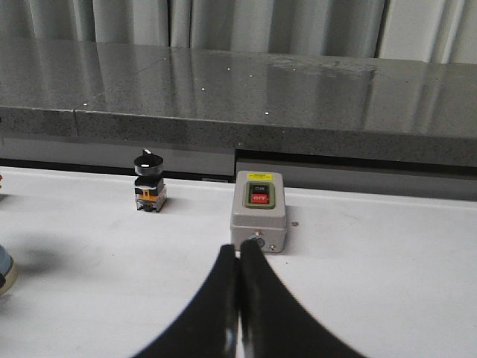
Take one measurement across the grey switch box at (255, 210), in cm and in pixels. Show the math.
Real size ≈ 5.6 cm
Opposite edges: (232, 209), (286, 213)
Apparent size = sqrt((286 - 232)^2 + (213 - 209)^2) = 54 px
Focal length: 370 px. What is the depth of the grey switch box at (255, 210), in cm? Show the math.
Depth = focal length * real size / apparent size = 370 * 5.6 / 54 = 38.4 cm
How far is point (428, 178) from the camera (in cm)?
51.4
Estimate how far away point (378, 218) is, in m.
0.47
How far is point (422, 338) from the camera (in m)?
0.31
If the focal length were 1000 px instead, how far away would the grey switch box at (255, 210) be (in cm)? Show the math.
Depth = focal length * real size / apparent size = 1000 * 5.6 / 54 = 103.7 cm
